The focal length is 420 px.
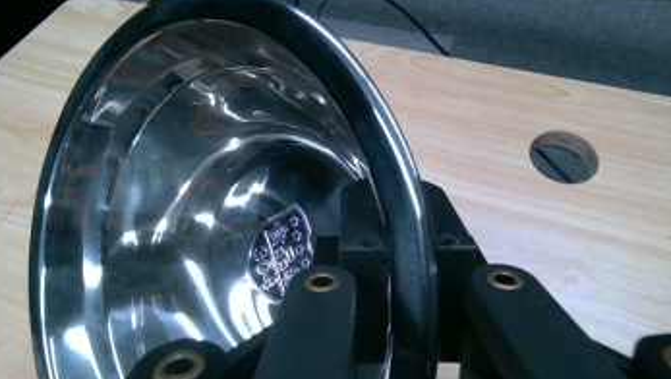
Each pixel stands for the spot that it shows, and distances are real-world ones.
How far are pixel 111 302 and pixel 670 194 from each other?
348 mm

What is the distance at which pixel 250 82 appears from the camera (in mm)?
144

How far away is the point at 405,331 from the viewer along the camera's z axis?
75 mm

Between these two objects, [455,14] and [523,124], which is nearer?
[523,124]

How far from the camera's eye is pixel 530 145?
12.54 inches

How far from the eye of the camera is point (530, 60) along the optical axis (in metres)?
1.254

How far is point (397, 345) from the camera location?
75 millimetres

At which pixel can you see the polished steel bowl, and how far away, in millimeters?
(207, 204), 176 millimeters

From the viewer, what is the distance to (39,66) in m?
0.430

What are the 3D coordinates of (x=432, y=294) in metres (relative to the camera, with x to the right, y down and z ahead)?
(0.017, 0.019, 0.074)

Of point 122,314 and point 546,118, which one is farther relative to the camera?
point 546,118

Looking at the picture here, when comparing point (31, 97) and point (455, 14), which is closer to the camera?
point (31, 97)

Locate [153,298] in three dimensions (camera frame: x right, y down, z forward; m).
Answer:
(-0.074, 0.045, 0.176)

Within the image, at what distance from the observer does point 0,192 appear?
13.82 inches

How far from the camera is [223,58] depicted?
134mm

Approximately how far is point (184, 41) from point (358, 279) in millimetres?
93

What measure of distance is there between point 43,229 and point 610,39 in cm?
154.8

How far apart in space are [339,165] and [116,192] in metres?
0.095
